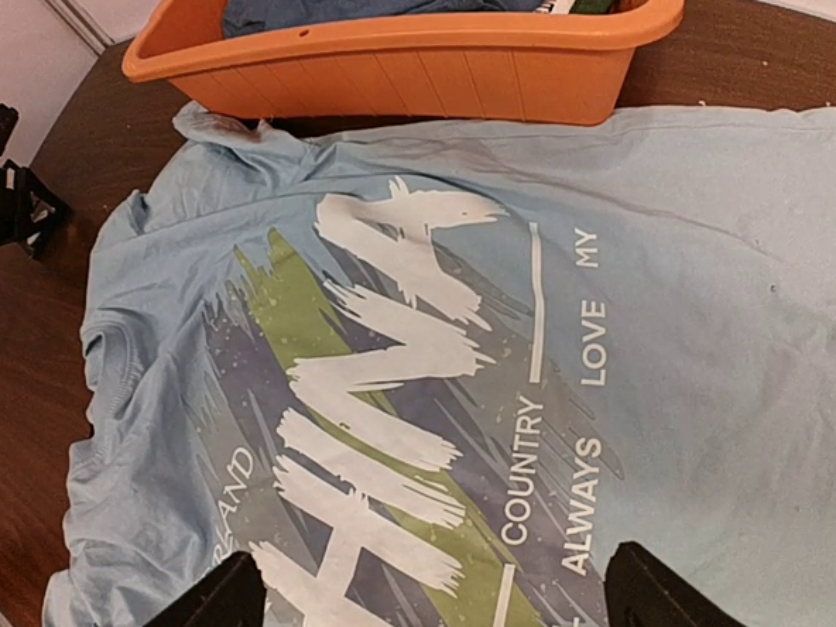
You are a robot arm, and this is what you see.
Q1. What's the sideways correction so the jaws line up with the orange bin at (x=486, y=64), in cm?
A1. right by 3.0 centimeters

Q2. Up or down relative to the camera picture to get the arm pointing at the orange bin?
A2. up

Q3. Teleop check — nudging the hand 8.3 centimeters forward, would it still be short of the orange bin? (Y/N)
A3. Y

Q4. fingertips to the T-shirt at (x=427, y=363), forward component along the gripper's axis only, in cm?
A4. 15.8 centimeters

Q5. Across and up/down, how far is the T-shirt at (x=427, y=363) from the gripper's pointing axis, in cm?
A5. left by 0.2 centimeters, then down by 3.4 centimeters

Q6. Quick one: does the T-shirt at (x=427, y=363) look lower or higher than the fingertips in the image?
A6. higher

